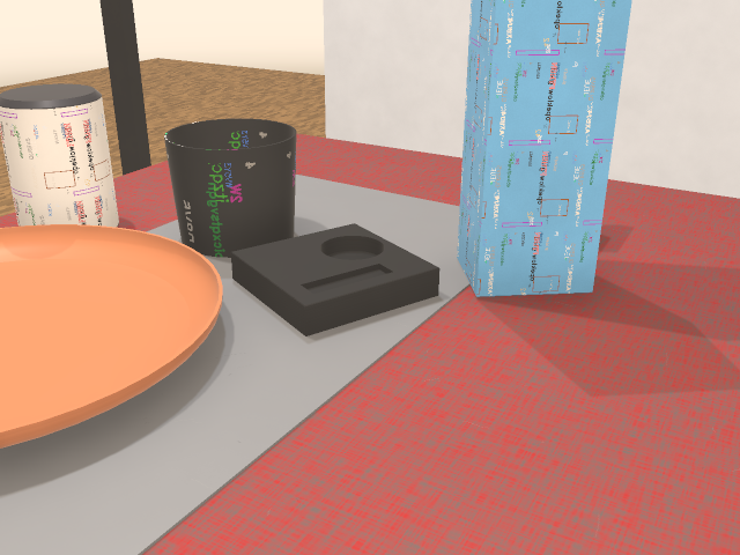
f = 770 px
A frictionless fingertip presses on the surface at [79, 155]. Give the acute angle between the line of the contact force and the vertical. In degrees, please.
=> 90
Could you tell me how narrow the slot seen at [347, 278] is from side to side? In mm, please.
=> 16
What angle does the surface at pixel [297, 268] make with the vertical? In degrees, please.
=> 90
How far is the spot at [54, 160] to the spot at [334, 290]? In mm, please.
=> 242
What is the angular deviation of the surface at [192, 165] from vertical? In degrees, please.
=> 3
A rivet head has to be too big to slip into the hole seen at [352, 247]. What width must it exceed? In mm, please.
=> 44
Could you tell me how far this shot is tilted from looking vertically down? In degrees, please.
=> 66
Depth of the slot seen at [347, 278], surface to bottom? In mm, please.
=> 4
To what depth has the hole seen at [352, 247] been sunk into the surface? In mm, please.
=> 11
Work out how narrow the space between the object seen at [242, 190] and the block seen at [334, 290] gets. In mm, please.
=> 27
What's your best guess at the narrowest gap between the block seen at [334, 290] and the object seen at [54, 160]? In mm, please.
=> 134
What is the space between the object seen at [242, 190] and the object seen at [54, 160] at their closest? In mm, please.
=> 50
